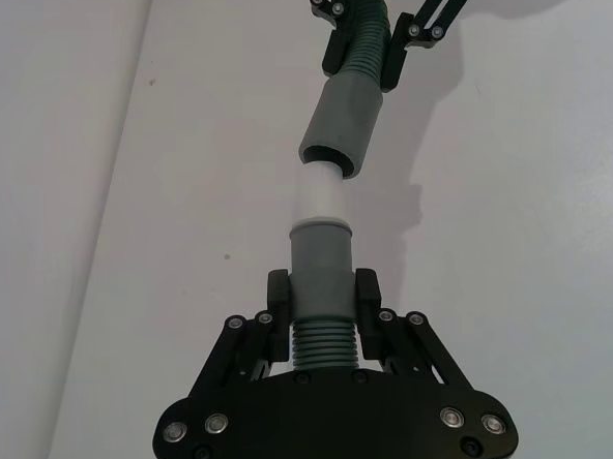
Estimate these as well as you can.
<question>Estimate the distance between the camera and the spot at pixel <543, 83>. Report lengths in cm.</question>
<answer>21.3 centimeters</answer>
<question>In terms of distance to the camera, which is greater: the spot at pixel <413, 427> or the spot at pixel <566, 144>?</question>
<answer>the spot at pixel <566, 144></answer>
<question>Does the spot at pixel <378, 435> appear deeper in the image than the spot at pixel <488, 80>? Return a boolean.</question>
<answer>false</answer>
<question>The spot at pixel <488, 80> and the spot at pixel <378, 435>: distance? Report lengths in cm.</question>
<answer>20.8 centimeters</answer>
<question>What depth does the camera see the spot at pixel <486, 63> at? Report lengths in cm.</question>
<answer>22.3 centimeters</answer>
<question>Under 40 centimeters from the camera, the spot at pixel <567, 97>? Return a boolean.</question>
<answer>true</answer>
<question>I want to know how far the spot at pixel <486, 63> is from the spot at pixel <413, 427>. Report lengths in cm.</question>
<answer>21.1 centimeters</answer>
